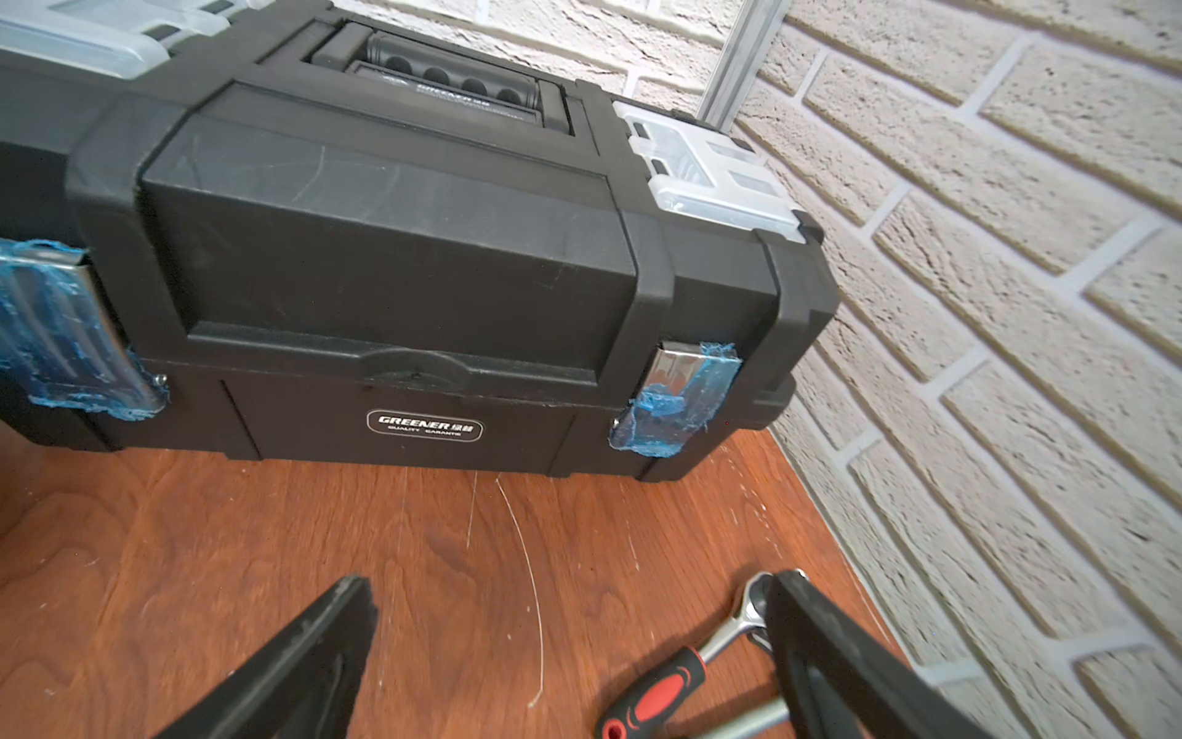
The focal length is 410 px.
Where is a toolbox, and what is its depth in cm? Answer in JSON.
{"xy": [354, 242], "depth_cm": 14.8}
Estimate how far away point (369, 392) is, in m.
0.199
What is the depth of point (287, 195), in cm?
14.0
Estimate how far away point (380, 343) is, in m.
0.181
